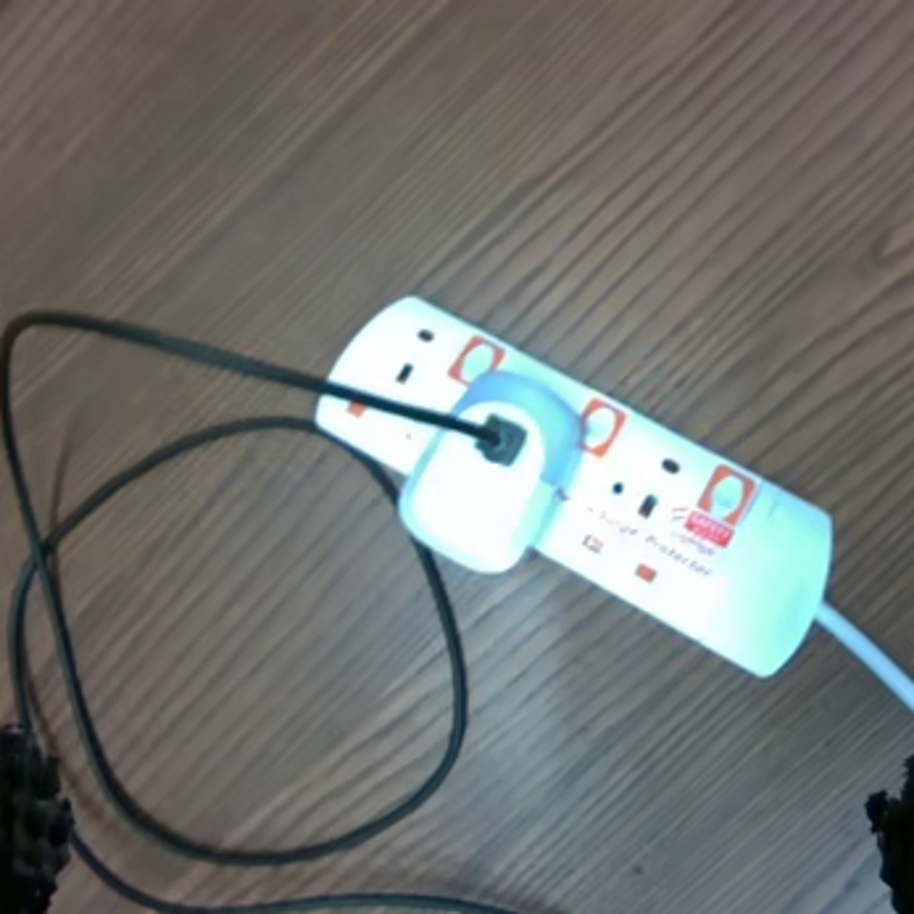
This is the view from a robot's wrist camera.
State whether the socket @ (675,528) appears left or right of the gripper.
right
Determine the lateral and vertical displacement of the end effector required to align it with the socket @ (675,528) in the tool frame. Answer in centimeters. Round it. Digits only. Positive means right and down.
[7, 8]
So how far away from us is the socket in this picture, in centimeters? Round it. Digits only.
32
